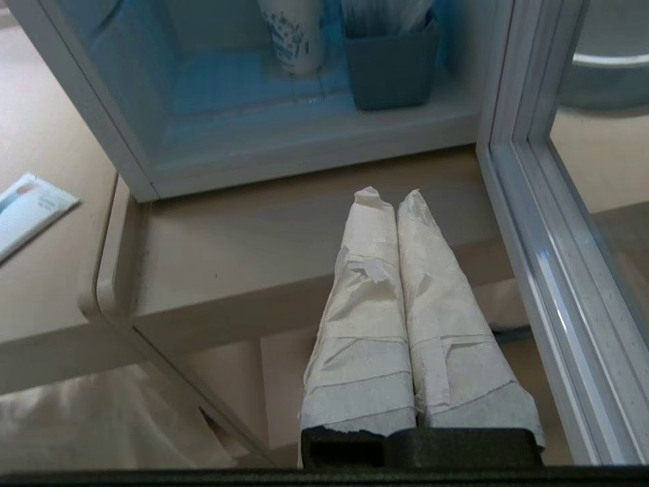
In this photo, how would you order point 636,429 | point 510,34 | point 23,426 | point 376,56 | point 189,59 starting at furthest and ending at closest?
point 23,426 > point 189,59 > point 376,56 > point 510,34 > point 636,429

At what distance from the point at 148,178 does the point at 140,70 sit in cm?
9.9

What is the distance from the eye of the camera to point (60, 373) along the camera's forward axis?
453 millimetres

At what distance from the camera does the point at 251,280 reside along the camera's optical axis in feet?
1.28

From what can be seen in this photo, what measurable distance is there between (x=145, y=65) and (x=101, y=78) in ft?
0.27

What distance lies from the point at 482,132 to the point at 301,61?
0.21 metres

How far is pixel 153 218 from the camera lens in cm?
45.3

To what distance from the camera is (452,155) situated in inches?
17.83

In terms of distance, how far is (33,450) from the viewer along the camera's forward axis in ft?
2.50

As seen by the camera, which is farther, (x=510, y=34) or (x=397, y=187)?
(x=397, y=187)

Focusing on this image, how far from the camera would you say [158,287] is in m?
0.40

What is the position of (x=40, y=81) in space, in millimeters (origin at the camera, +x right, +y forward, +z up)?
(-420, 680, 241)

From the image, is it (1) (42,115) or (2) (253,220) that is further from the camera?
(1) (42,115)

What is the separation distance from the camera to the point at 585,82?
0.45 metres

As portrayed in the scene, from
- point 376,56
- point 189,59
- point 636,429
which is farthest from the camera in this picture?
point 189,59

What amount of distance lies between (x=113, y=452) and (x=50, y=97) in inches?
22.62

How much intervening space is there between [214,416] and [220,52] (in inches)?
18.99

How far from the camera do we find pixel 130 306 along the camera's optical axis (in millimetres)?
393

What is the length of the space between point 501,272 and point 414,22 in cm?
25.2

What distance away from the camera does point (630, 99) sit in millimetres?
466

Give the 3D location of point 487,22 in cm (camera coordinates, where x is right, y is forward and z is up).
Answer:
(13.3, 34.9, 18.1)

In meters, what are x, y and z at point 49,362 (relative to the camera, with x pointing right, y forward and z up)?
(-0.258, 0.430, -0.112)

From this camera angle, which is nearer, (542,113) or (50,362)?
(542,113)
